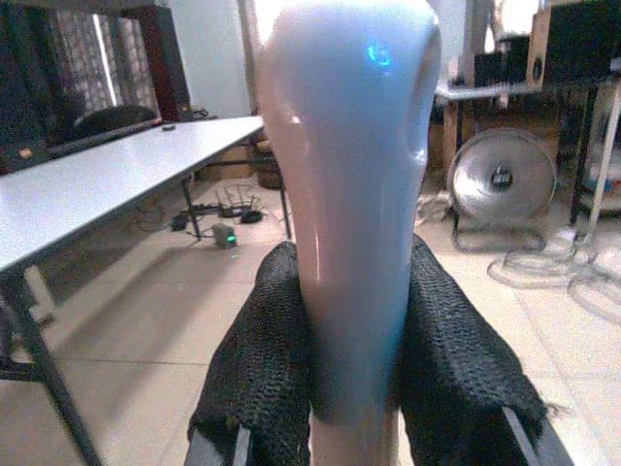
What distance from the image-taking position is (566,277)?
4.798 ft

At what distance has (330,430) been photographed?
0.078 metres

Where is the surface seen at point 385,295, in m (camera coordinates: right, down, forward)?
(0.012, 0.010, 0.065)

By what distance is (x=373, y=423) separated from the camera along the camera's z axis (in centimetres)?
7.7

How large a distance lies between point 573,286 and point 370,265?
1.642 metres

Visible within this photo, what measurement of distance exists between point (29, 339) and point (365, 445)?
0.903 meters

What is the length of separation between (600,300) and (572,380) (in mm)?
419

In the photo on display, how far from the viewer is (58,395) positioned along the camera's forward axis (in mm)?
794

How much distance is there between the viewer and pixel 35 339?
0.777 m

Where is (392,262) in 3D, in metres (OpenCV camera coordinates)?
(0.013, 0.005, 0.063)

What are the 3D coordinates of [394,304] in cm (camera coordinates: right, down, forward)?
(1.4, 1.2, 6.8)

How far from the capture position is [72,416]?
80.4cm

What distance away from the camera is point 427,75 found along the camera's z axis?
0.214 ft

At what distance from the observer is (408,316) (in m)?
0.073

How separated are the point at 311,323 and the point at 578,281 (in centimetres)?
167.7

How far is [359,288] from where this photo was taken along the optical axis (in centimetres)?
6.4

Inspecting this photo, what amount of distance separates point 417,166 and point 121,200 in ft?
2.946

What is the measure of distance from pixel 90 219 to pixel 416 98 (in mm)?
832
